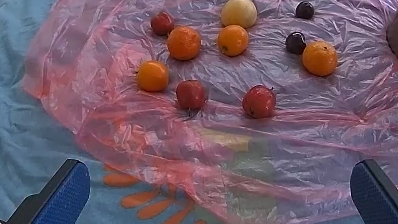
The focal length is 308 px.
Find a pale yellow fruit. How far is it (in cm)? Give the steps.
Position in the image: (239, 12)
Edges: (221, 10), (257, 14)
Size in pixels = sqrt((257 - 221)**2 + (14 - 10)**2) = 36 px
True size ~ 5.3 cm
Depth = focal length * true size / size in pixels = 308 * 5.3 / 36 = 45.3 cm
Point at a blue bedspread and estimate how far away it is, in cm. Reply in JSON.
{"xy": [15, 136], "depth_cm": 31.8}
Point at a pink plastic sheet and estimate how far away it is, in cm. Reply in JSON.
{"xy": [316, 151], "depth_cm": 28.7}
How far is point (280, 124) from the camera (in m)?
0.314
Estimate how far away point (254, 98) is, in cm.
32.0
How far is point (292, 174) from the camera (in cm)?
27.2
